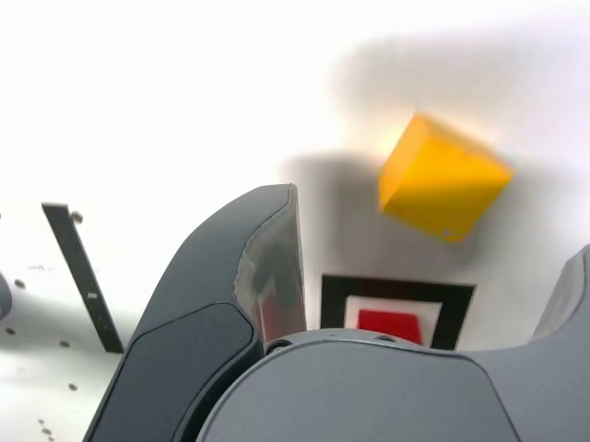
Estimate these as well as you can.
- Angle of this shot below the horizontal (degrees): 58
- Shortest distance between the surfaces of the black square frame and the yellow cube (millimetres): 67
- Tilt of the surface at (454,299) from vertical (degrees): 90
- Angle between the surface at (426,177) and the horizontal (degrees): 0
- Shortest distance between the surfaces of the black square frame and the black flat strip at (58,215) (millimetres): 171
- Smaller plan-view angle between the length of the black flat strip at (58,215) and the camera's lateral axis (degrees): 88
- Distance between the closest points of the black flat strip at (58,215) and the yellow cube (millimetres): 204
